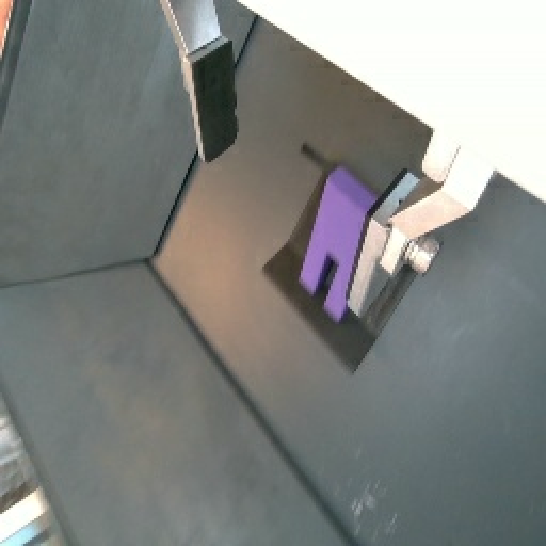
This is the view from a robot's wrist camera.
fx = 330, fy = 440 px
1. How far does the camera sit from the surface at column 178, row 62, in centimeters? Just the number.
37.9
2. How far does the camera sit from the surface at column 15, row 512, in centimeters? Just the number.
38.8
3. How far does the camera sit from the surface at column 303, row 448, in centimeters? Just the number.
37.1
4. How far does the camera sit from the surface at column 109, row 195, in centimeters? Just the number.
42.5
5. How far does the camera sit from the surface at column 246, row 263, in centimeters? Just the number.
39.8
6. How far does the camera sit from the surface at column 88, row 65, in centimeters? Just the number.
36.9
